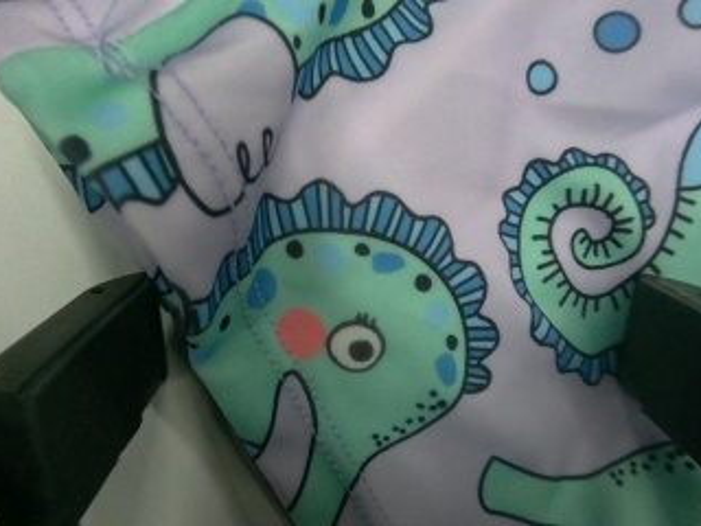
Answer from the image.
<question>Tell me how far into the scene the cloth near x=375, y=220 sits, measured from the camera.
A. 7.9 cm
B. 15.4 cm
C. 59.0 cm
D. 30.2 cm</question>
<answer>A</answer>
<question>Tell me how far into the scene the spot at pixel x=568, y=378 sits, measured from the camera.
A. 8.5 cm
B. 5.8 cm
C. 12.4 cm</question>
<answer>A</answer>
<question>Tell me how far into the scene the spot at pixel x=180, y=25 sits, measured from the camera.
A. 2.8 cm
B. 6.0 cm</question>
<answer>B</answer>
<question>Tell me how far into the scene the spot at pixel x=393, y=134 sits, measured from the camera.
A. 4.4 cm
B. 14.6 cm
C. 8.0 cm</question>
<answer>C</answer>
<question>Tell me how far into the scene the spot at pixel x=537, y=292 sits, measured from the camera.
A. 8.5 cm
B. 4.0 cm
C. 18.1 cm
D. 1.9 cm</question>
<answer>A</answer>
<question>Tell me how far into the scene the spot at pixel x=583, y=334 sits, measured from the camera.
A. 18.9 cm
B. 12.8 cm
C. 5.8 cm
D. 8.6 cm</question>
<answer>D</answer>
